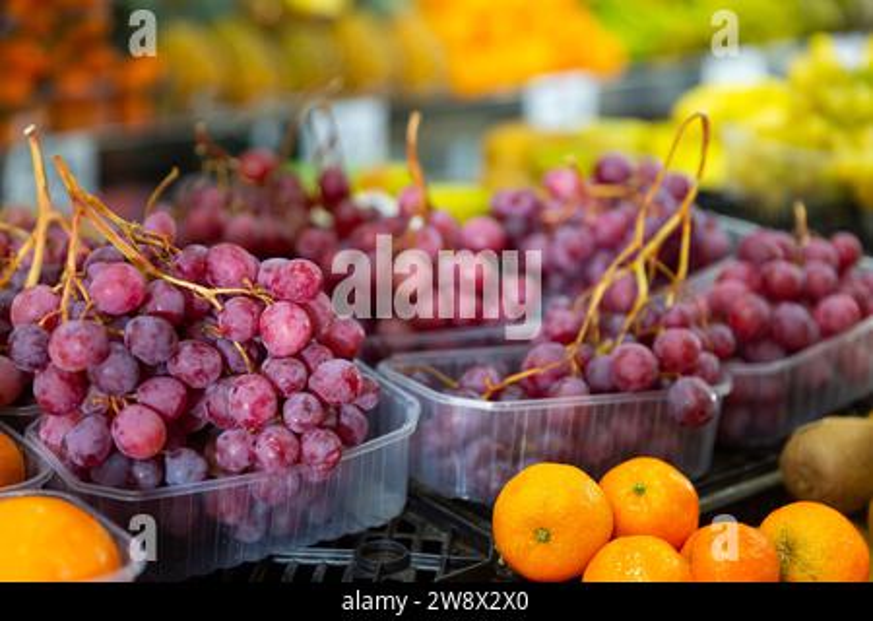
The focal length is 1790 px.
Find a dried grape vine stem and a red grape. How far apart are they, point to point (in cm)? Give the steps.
Dried grape vine stem: pixel (635, 262), depth ≈ 93.2 cm
Red grape: pixel (78, 346), depth ≈ 75.6 cm
Gap across the image ≈ 25.8 cm
Depth gap = 93.2 − 75.6 = 17.6 cm
Distance = √(gap across the image² + depth gap²) = √(25.8² + 17.6²) = 31.2 cm
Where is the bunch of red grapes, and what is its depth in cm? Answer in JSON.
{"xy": [191, 367], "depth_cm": 77.0}
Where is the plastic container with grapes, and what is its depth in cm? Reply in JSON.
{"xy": [264, 501], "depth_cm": 79.7}
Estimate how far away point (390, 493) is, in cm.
85.3
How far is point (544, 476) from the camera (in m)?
0.785
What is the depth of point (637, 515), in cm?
79.0
